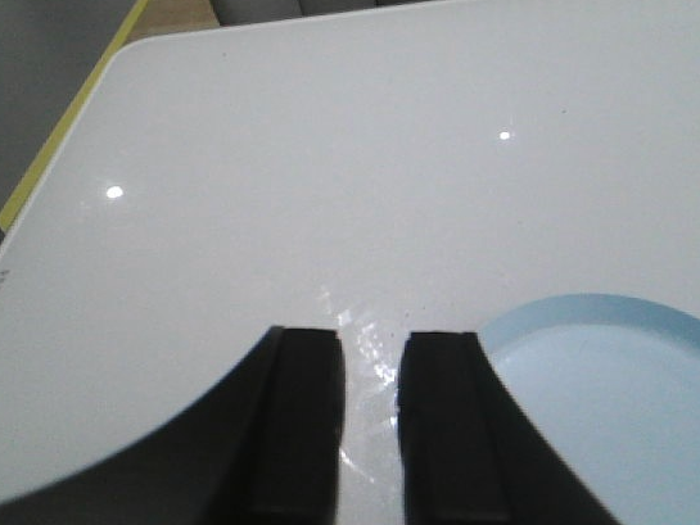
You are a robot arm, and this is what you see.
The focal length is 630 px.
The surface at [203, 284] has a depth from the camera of 46.6 cm.
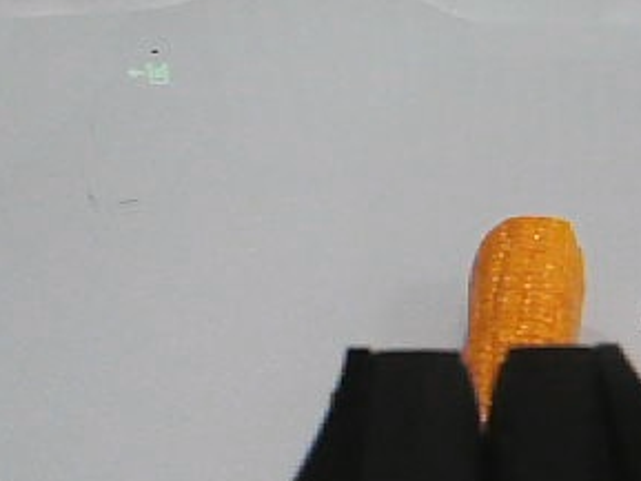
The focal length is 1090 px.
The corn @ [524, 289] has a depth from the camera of 38.4 cm.
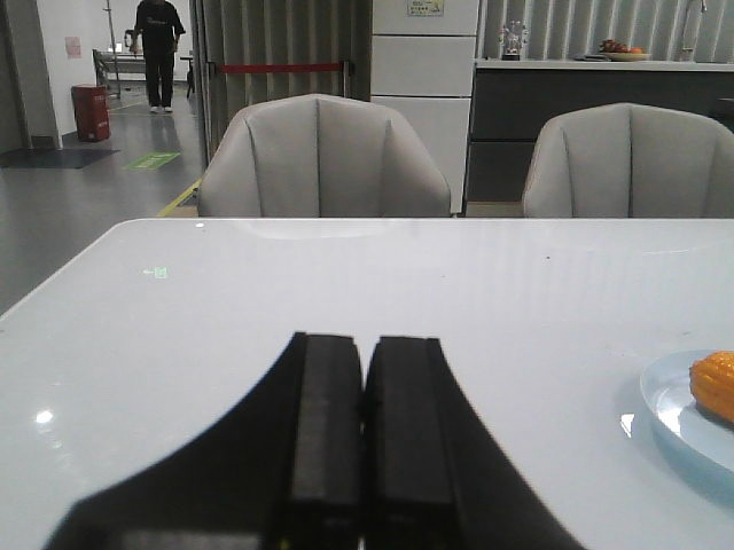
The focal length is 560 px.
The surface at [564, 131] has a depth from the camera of 108.8 cm.
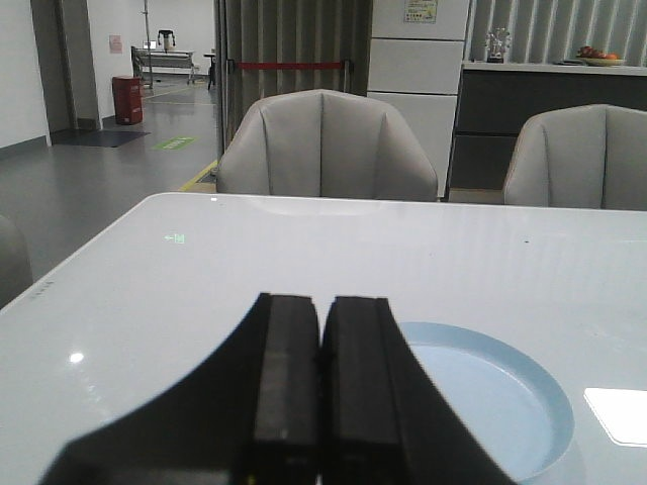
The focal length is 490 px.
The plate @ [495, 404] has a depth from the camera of 40.0 cm.
